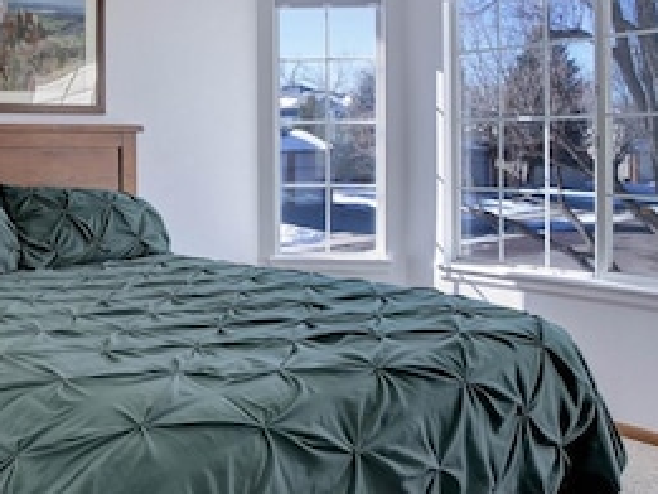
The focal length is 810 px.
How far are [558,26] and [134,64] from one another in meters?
2.11

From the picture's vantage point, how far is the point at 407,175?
4.81 meters

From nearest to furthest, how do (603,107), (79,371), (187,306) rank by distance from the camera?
(79,371) → (187,306) → (603,107)

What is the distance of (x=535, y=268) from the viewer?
14.5 ft

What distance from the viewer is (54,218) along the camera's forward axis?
3.21 metres

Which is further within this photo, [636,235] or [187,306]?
[636,235]

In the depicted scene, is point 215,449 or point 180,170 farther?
point 180,170

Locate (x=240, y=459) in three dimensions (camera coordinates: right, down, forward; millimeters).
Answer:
(-157, 358, 1422)

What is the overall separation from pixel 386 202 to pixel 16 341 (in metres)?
3.12

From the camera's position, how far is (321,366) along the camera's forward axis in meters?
1.79

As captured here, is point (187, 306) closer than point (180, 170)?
Yes

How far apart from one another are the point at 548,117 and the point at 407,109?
804 millimetres

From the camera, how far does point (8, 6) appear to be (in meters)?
3.39

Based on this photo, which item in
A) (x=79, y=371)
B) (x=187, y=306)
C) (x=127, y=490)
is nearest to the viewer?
(x=127, y=490)

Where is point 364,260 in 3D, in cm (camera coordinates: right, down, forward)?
(17, 7, 479)

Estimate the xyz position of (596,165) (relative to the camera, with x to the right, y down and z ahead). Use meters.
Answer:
(1.22, -0.41, 4.14)

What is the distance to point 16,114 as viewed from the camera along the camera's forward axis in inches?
139

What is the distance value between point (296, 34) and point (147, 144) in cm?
121

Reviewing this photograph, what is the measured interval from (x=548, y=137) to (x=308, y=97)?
51.2 inches

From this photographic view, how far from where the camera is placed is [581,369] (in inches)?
94.2

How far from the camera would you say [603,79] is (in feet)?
13.3

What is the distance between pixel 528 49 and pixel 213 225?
6.15 ft

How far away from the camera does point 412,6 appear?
4.64m
